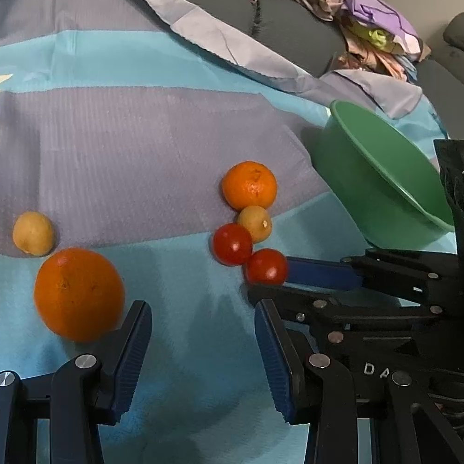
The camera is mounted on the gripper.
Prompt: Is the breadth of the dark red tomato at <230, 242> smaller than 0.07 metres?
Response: yes

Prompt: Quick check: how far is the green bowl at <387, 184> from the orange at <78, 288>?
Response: 0.233 metres

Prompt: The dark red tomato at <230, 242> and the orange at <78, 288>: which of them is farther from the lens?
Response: the dark red tomato

